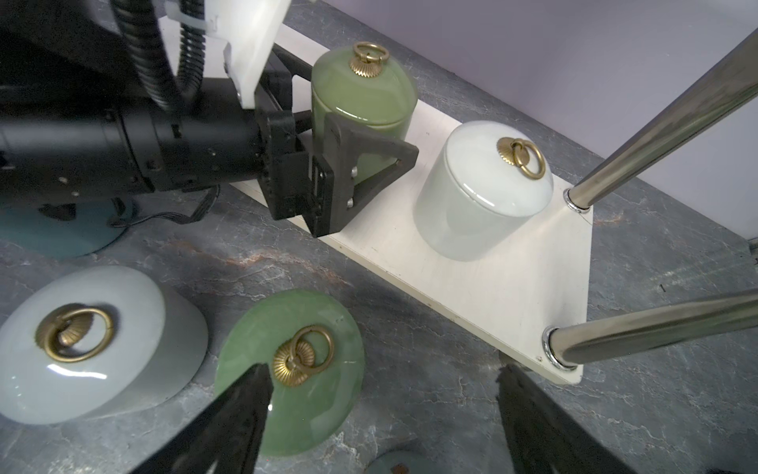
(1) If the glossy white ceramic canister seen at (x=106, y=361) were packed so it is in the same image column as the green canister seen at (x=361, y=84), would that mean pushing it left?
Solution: no
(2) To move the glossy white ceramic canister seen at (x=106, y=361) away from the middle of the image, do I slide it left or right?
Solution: left
